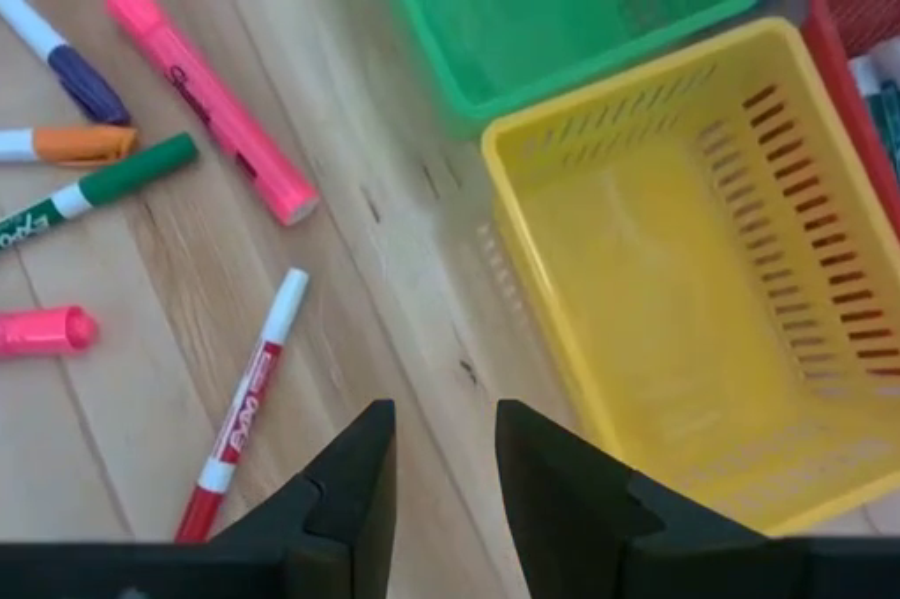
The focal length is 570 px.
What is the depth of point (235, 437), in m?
0.217
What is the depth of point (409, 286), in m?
0.234
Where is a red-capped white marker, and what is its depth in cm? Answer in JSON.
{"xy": [243, 418], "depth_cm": 21.8}
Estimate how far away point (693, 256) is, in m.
0.236
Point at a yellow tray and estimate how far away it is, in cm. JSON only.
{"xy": [707, 302], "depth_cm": 23.4}
